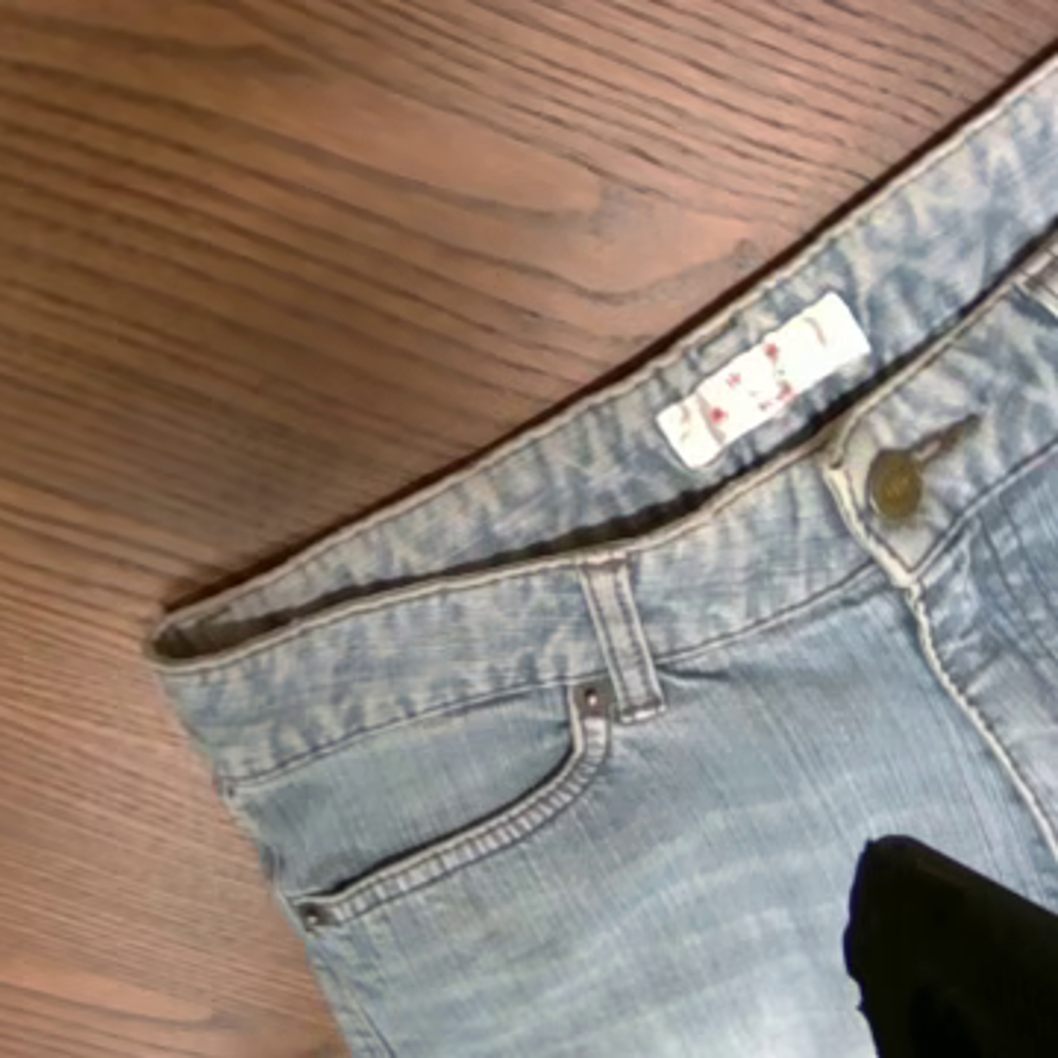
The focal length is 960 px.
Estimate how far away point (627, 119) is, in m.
0.217
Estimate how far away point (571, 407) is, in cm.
24.1
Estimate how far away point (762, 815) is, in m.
0.287
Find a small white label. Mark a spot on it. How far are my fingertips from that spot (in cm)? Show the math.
Where the fingertips would meet: pixel (393, 870), depth: about 9.5 cm
Small white label: pixel (800, 354), depth: about 23.5 cm
Forward = object depth - fingertip depth = 23.5 - 9.5 = 14.0 cm
Right of the fingertips: about 9.9 cm
Down from the fingertips: about -7.8 cm
Distance = sqrt(forward^2 + right^2 + down^2) = sqrt(14.0^2 + 9.9^2 + (-7.8)^2) = 18.8 cm
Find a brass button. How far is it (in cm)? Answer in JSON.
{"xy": [891, 483], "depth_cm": 24.7}
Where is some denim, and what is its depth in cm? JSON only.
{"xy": [571, 709], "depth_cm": 27.4}
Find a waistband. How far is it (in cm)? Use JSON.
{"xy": [1050, 248], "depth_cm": 22.6}
